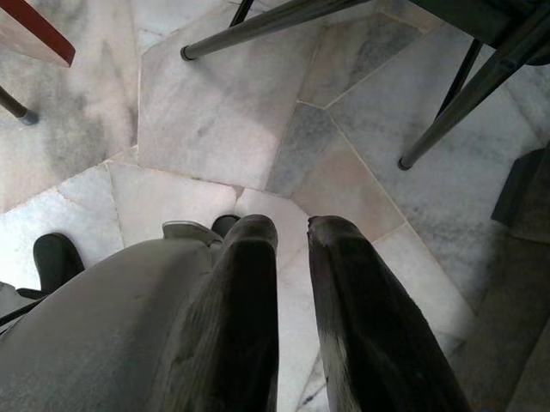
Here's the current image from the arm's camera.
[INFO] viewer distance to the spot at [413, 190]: 0.646 metres
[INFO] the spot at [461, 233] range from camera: 0.652 metres
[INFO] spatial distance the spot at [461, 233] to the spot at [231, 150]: 0.459 metres
